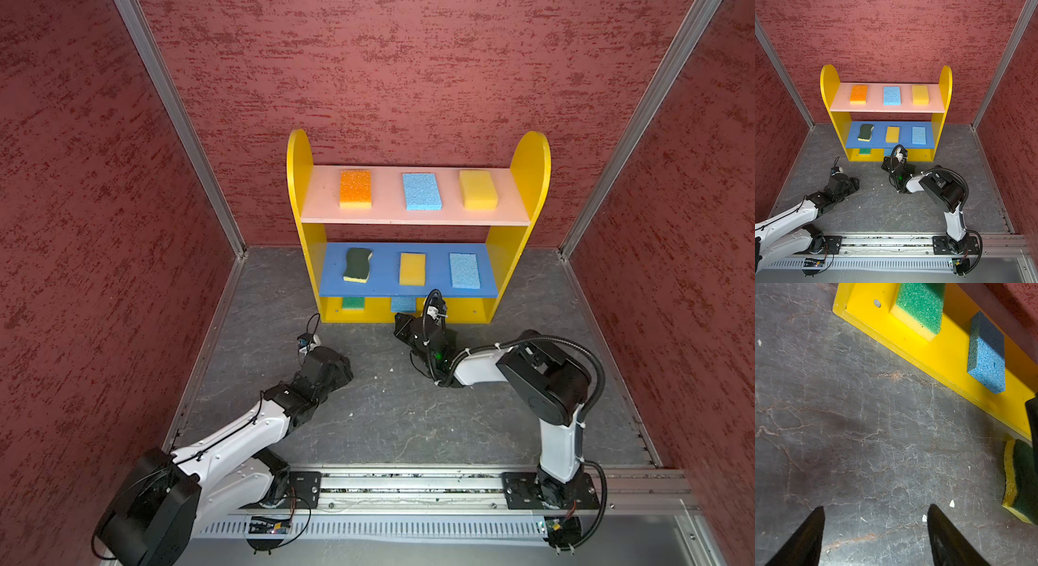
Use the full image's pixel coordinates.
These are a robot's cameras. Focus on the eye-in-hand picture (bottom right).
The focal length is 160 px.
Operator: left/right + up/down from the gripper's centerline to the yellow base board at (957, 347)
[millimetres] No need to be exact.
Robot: Before approaching the yellow base board at (957, 347), the arm must first move 134 mm right and 75 mm up.
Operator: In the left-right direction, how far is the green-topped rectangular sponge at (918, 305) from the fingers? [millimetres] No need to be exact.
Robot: The left-right offset of the green-topped rectangular sponge at (918, 305) with respect to the end effector is 56 mm right.
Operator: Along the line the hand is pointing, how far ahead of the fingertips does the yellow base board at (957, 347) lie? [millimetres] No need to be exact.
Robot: The approach-axis offset between the TCP and the yellow base board at (957, 347) is 217 mm.
